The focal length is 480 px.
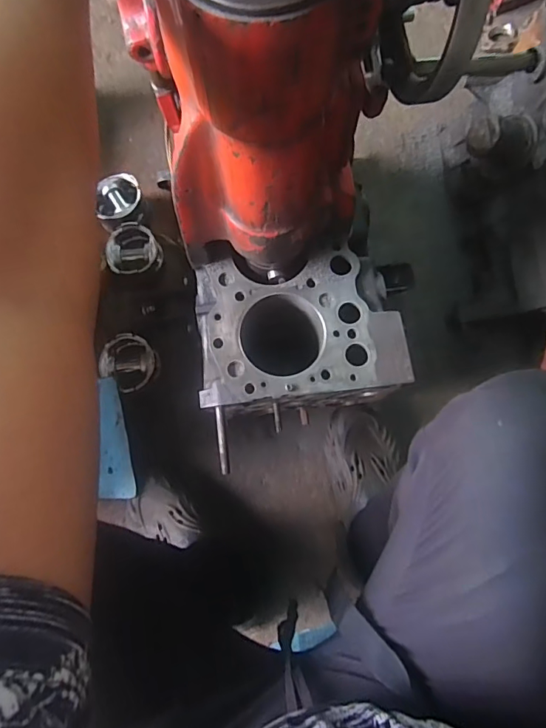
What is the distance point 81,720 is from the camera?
138 millimetres

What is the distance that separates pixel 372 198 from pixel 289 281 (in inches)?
17.91

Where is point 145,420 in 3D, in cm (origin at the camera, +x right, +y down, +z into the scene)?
(-20.5, 8.6, 76.1)

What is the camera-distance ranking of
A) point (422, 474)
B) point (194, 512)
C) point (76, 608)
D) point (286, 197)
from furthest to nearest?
point (194, 512), point (422, 474), point (286, 197), point (76, 608)

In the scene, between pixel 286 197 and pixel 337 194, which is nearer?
pixel 286 197

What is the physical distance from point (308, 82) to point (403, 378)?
35.2 cm

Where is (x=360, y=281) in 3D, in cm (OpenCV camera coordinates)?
(10.0, -9.8, 54.8)

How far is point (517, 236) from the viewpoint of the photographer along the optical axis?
0.751 meters

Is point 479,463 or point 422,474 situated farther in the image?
point 422,474

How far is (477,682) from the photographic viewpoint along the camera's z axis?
417mm

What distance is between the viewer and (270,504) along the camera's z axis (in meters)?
0.810

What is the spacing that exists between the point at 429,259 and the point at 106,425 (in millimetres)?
627

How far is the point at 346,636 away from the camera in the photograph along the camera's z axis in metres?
0.504

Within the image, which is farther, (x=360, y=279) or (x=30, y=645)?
(x=360, y=279)

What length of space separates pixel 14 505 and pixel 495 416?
354 millimetres

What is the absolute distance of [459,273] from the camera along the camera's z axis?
2.809ft

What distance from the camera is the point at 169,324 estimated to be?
2.703 feet

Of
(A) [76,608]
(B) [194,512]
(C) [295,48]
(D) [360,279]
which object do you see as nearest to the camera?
(A) [76,608]

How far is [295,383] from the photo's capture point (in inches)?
20.80

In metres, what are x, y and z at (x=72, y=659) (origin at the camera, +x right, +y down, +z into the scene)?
(-0.054, 0.078, 0.135)

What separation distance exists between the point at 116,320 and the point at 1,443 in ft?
2.250

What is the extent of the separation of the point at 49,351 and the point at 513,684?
43.6 cm

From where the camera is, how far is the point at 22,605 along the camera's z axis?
12.3cm
